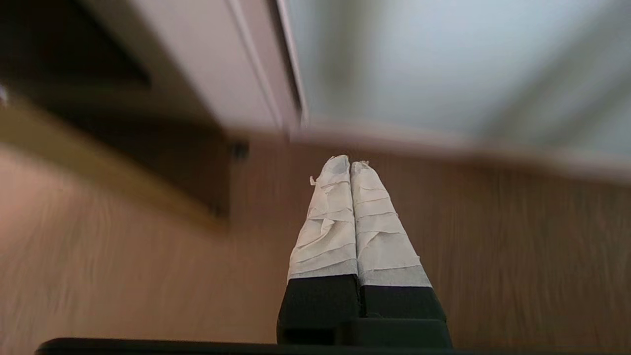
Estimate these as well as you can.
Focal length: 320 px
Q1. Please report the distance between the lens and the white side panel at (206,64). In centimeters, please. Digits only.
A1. 62.1

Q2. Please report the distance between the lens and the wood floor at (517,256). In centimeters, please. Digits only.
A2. 76.8

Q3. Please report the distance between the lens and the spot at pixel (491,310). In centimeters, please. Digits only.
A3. 73.5

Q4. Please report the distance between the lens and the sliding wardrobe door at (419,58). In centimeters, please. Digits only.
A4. 56.2

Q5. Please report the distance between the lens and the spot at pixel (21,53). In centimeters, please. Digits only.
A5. 67.8

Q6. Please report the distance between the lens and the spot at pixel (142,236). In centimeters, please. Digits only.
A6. 84.6

